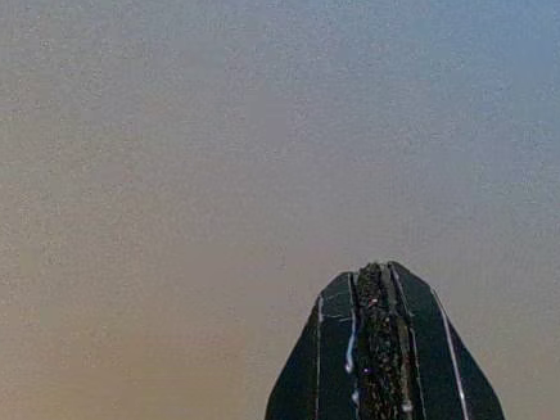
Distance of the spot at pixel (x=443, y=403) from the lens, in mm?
69 millimeters
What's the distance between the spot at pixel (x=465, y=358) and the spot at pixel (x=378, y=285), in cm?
1.9 centimeters
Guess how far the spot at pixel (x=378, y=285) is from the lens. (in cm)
8.9 centimeters
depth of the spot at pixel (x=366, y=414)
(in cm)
6.9 centimeters
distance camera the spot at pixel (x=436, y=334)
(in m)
0.079 meters
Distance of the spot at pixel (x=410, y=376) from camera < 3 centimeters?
no
